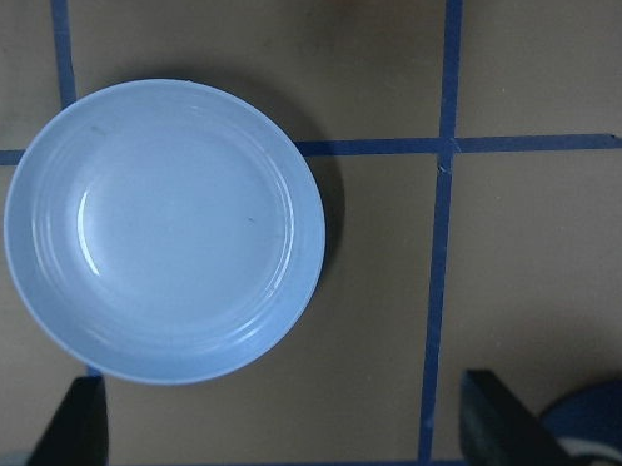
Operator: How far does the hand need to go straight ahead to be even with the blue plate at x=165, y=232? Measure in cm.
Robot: 23
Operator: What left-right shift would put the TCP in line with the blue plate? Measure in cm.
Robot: 6 left
